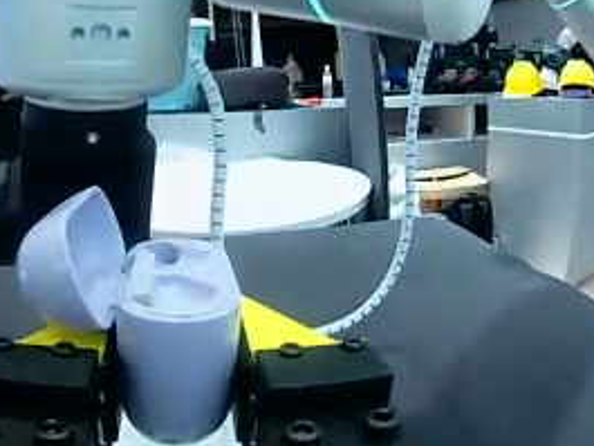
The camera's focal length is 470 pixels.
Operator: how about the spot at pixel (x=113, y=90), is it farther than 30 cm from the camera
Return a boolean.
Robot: false
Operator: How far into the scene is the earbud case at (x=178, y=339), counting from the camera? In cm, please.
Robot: 9.2 cm
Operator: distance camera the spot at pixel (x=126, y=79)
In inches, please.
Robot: 6.7 in
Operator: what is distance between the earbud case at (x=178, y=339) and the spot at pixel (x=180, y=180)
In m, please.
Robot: 1.067 m
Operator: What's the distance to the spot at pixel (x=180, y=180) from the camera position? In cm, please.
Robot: 112.0 cm
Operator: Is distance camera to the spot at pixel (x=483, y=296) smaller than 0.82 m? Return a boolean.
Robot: true
